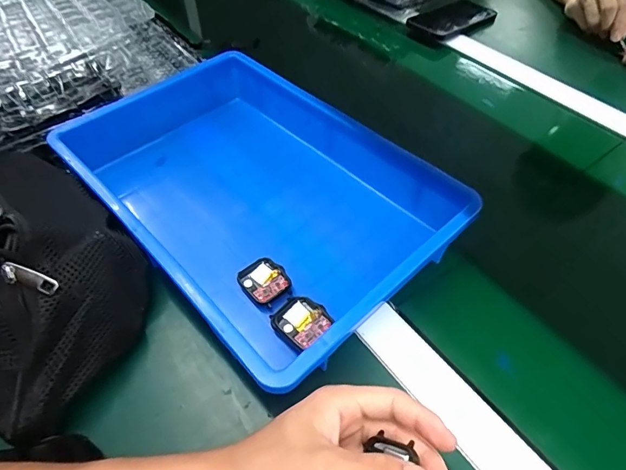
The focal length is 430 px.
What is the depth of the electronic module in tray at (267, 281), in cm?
38.4
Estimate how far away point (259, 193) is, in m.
0.39
